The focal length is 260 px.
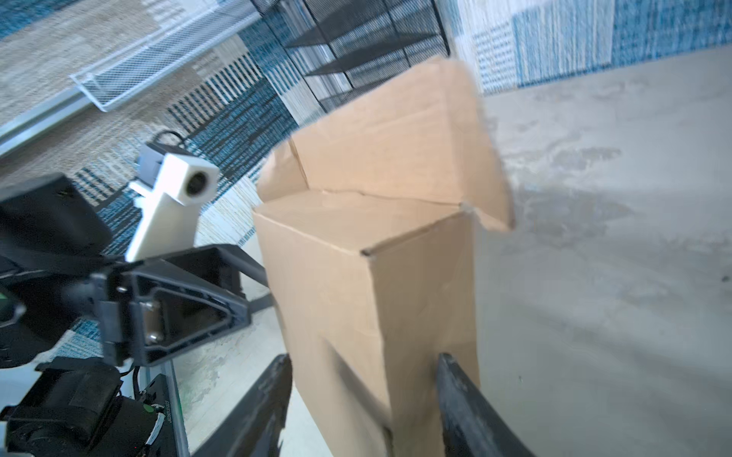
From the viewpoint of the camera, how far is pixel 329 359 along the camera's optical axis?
0.113 metres

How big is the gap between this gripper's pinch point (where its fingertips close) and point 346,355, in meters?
0.007

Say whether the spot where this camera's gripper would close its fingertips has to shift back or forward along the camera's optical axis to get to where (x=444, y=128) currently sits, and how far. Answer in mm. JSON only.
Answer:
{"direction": "back", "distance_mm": 18}

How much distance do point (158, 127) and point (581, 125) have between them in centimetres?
77.3

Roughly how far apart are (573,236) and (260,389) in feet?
0.948

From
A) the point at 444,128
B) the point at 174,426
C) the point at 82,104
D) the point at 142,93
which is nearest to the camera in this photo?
the point at 444,128

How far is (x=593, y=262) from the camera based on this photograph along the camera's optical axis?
223 millimetres

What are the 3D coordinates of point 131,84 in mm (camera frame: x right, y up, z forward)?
(-432, 248, 482)

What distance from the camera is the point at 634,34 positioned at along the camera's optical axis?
367 mm

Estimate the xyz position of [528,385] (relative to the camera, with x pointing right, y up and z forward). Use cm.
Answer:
(12.4, -11.2, 19.2)

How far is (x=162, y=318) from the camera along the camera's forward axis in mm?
177

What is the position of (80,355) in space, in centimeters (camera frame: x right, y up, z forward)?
(-59.0, -25.5, 53.7)

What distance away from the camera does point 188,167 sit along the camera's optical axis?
0.188 meters

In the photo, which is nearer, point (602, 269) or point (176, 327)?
point (176, 327)

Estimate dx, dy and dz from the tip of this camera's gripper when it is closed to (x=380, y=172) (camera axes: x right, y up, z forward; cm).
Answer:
(0.9, 7.1, 1.5)

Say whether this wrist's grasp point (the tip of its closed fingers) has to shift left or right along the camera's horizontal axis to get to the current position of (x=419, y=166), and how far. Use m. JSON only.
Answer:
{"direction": "right", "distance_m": 0.021}

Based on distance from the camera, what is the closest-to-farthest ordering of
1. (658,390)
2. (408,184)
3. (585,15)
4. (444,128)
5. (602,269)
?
(444,128) → (408,184) → (658,390) → (602,269) → (585,15)

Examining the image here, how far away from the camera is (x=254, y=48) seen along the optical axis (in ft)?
2.190

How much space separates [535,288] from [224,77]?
0.749m

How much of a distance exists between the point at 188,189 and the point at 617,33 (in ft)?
1.931

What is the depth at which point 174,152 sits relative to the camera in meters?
0.192

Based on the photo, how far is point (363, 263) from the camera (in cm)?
6.9

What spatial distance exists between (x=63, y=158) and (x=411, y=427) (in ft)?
2.391

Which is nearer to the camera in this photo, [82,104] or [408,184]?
[408,184]

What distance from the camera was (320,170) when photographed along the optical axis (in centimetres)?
15.9

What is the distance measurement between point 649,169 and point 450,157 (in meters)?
0.307

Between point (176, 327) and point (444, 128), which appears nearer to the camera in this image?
point (444, 128)
